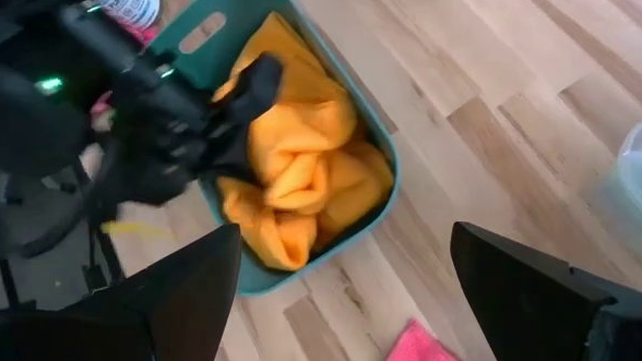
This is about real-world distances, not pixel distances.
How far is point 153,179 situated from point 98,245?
0.346 m

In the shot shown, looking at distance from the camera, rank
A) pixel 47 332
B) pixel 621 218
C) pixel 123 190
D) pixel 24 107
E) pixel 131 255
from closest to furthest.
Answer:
pixel 47 332
pixel 24 107
pixel 123 190
pixel 621 218
pixel 131 255

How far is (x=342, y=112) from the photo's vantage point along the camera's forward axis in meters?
0.318

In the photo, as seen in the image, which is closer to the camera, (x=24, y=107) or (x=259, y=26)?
(x=24, y=107)

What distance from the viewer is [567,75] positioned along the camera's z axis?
1.103 feet

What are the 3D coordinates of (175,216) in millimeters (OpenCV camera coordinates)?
(-194, 48, 469)

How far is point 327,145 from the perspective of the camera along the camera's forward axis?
0.316 m

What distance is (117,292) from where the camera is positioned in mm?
63

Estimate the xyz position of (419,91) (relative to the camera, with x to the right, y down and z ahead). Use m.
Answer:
(0.106, -0.096, 0.381)

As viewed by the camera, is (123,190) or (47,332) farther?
(123,190)

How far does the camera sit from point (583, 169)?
32.2 centimetres

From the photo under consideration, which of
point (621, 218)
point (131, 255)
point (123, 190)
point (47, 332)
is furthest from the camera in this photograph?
point (131, 255)

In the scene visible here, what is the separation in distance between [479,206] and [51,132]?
13.53 inches

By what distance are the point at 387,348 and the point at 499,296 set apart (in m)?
0.310

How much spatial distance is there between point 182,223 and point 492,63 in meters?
0.411

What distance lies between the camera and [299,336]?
15.32 inches

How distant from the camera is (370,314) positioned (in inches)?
14.45

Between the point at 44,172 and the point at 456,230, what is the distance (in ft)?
0.735

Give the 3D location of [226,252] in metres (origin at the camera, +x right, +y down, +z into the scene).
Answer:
(-0.024, 0.018, 0.090)

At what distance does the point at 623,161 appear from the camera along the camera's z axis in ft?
0.629

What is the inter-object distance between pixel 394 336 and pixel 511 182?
19.0 cm

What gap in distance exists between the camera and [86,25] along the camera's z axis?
214 mm
